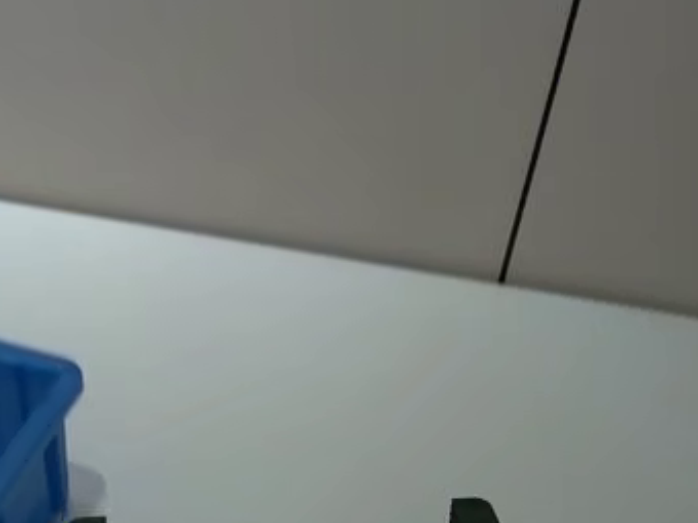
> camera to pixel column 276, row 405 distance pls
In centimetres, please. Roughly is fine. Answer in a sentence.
Measured from the camera, pixel column 276, row 405 is 44cm away.
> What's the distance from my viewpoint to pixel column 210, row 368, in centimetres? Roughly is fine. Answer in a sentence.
Pixel column 210, row 368 lies at roughly 46cm from the camera.
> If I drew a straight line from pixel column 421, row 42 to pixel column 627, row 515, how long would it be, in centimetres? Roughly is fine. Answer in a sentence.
The distance from pixel column 421, row 42 to pixel column 627, row 515 is 30cm.
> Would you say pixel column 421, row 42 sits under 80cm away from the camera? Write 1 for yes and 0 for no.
1
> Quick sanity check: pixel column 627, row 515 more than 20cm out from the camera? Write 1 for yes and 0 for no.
1
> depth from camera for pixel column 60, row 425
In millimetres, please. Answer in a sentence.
The distance between the lens and pixel column 60, row 425 is 324mm.
